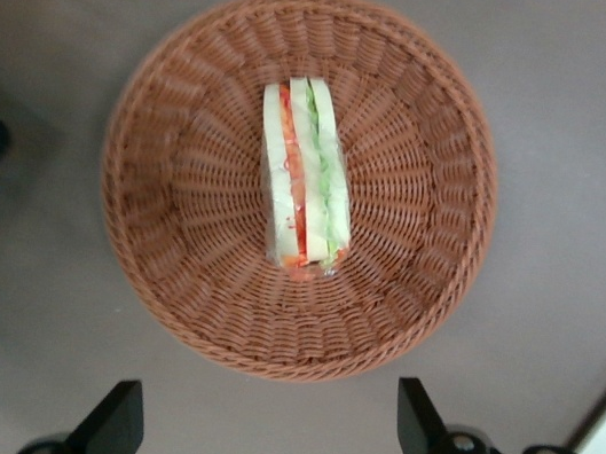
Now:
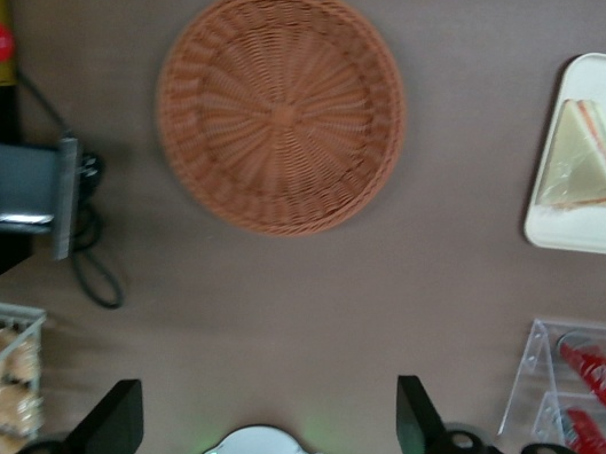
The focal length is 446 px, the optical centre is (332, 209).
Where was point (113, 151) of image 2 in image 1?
[31, 131]
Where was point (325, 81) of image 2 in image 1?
[380, 170]
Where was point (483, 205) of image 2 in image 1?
[515, 422]
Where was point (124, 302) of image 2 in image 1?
out of view
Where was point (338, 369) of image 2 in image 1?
out of view
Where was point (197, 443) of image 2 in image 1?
out of view
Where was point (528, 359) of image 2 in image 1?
out of view
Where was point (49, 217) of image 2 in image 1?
out of view
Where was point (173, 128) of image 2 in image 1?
[130, 138]
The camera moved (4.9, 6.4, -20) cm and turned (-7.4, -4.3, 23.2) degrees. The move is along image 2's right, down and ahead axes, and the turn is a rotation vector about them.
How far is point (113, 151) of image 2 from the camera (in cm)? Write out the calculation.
Same point in image 1: (31, 131)
Lens distortion: small
Corrected for the turn = (31, 131) rotated by (7.4, 4.3, -23.2) degrees = (56, 193)
Shift in x = 56 - 113 = -57 px
Pixels from centre = 56 - 332 = -276 px
Depth = (focal length · move right - pixels from centre · move ahead) / shift = (446 · 4.9 - (-276) · (-20)) / (-57) = (2185.4 - 5520) / (-57) = -3334.6 / (-57) = 58.5 cm
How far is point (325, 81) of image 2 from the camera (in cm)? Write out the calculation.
Same point in image 1: (380, 170)
Lens distortion: small
Corrected for the turn = (380, 170) rotated by (7.4, 4.3, -23.2) degrees = (383, 89)
Shift in x = 383 - 325 = 58 px
Pixels from centre = 383 - 332 = 51 px
Depth = (focal length · move right - pixels from centre · move ahead) / shift = (446 · 4.9 - 51 · (-20)) / 58 = (2185.4 - (-1020)) / 58 = 3205.4 / 58 = 55.3 cm
